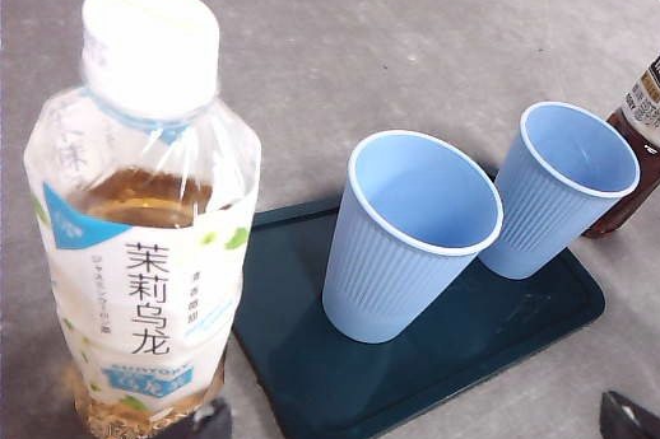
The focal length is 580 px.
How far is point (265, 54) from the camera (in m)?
0.49
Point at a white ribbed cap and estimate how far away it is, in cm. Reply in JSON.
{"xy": [150, 36], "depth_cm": 13.4}
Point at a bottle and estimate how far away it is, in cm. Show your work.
Pixel: (143, 167)
Edge pixels: (41, 232), (256, 186)
Size in pixels = √((256 − 41)² + (232 − 186)²) = 220 px
Actual size ≈ 6.2 cm
Depth = focal length × actual size ÷ size in pixels = 580 × 6.2 ÷ 220 = 16.3 cm
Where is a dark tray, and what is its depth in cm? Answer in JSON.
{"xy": [338, 392], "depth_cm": 32.7}
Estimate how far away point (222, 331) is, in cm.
22.2
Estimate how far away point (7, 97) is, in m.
0.37
